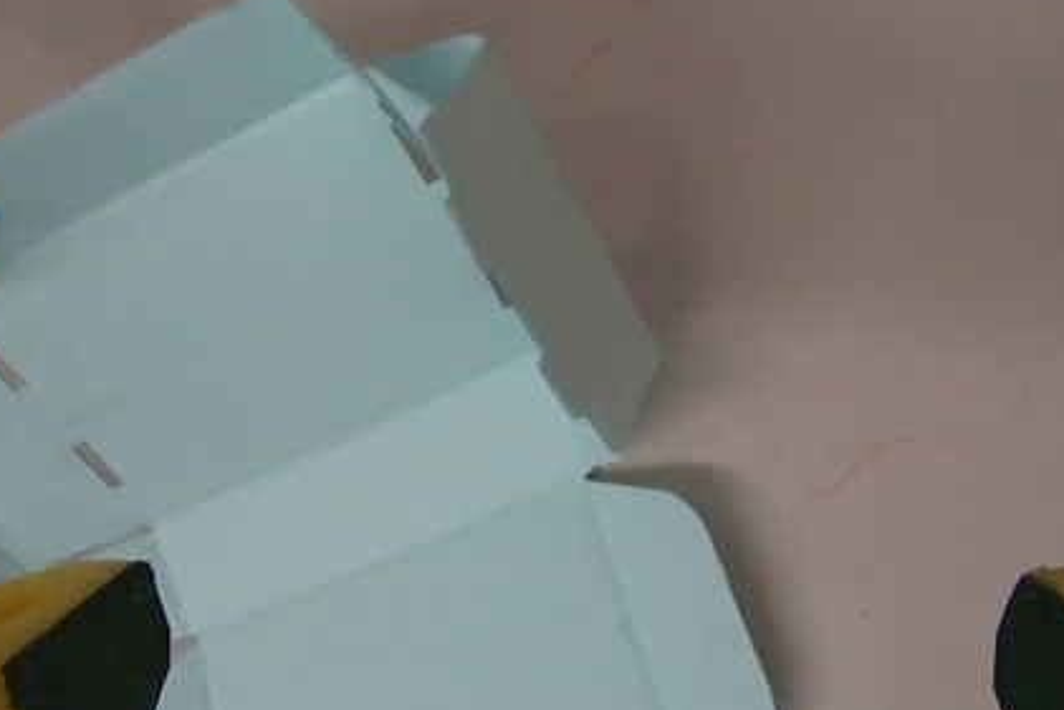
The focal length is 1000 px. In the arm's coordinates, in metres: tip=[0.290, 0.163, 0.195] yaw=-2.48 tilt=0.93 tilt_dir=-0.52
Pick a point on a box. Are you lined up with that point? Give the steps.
Box: at (269, 337)
Where the gripper would land if it went straight down: (909, 636)
Gap right in the image ~ -0.163 m
Gap up in the image ~ 0.082 m
Image right, in the arm's axes = (cos(yaw), sin(yaw)) = (cos(-2.48), sin(-2.48)) = (-0.789, -0.614)
Image up, in the arm's axes = (-sin(yaw), cos(yaw)) = (0.614, -0.789)
Move = gap right * image right + gap up * image up = -0.163 * (-0.789, -0.614) + 0.082 * (0.614, -0.789) = (0.179, 0.035) m
Target = tip + move = (0.290, 0.163) + (0.179, 0.035) = (0.469, 0.198) m
Distance to move = sqrt(0.179**2 + 0.035**2) = 0.182 m
Lined up (within 0.02 m)? 0.182 >= 0.02, so no
